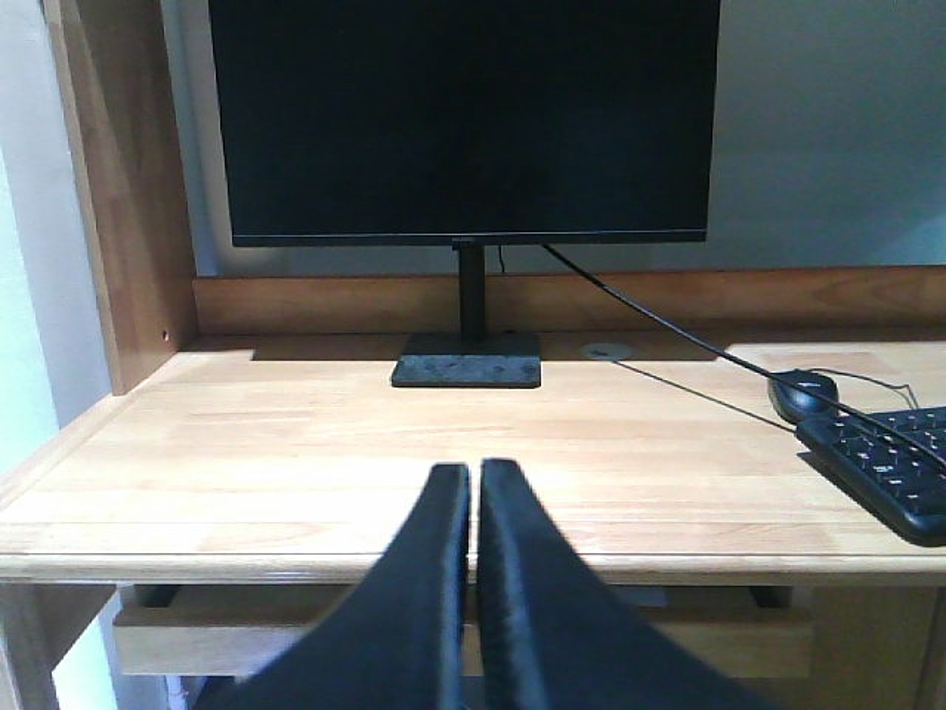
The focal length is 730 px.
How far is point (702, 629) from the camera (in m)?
0.560
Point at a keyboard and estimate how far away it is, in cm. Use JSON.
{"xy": [892, 468], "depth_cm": 59.2}
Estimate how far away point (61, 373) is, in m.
0.815
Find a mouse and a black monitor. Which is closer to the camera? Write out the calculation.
Mouse: pixel (804, 394), depth: about 73.2 cm
Black monitor: pixel (463, 120), depth: about 81.3 cm
Depths: 73.2 < 81.3
Closer: mouse
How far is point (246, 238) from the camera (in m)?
0.849
